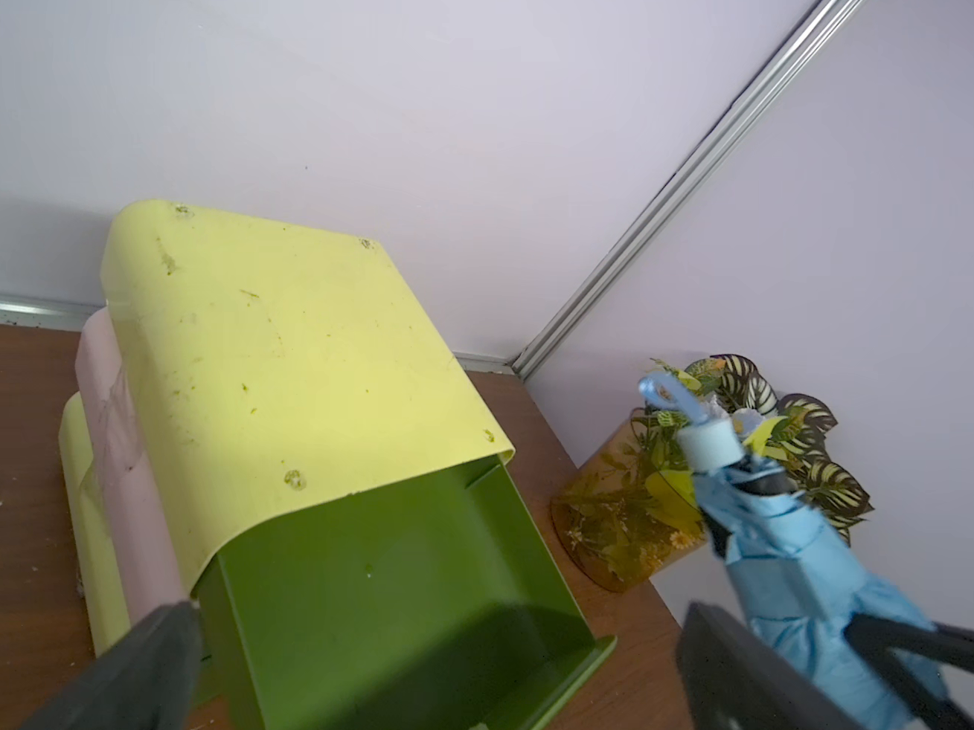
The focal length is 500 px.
How far in front of the tool tip does the blue umbrella sit along the approach axis, ignoring sideways offset? [centimeters] Answer in JSON. -> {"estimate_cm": 11.8}
State the lateral offset of the blue umbrella with respect to the gripper tips. [centimeters] Answer in JSON. Positive means right. -> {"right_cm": 19.9}
